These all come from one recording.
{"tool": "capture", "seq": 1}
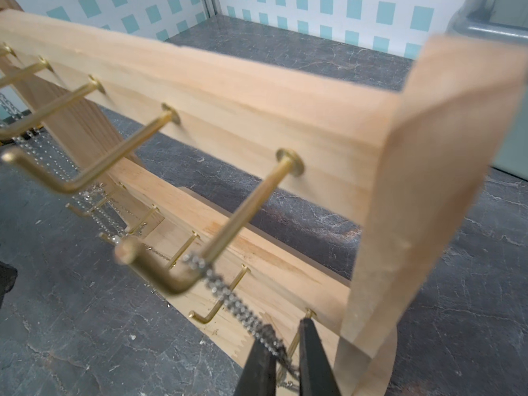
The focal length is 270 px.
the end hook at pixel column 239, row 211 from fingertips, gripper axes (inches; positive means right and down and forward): [-0.4, -2.5, -0.7]
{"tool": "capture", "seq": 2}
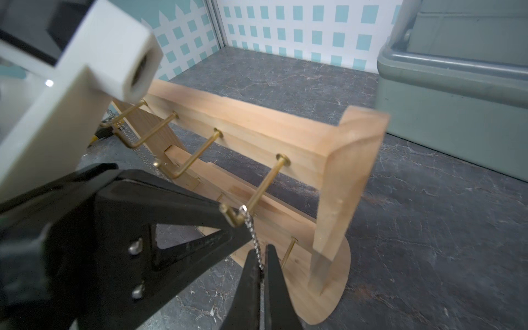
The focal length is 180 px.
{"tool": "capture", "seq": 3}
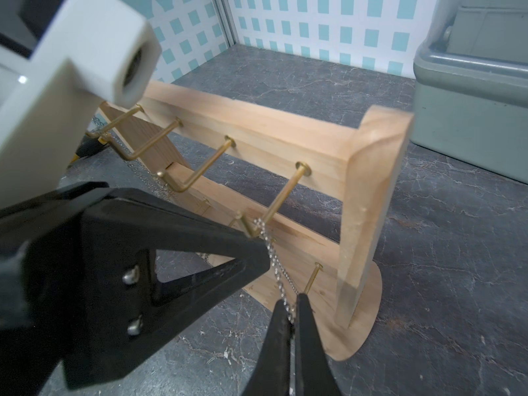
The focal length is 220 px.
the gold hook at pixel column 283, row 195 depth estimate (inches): 3.1
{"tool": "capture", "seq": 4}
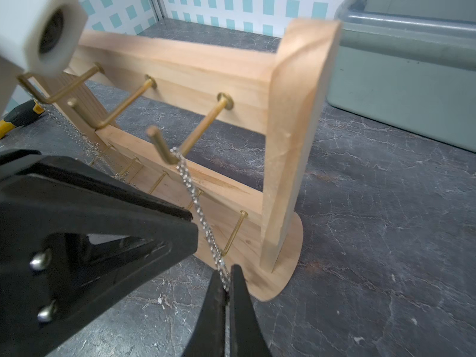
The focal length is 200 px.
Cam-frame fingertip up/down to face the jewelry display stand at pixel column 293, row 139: up
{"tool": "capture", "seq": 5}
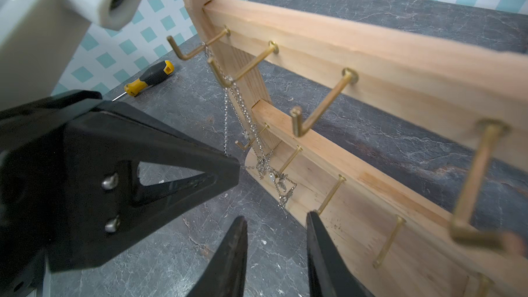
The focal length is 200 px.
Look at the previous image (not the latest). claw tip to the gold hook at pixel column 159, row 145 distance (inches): 2.9
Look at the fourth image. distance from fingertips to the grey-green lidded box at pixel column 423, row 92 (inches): 10.8
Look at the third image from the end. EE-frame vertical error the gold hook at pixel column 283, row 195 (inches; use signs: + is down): -2.0
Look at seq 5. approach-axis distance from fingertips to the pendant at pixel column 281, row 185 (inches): 4.1
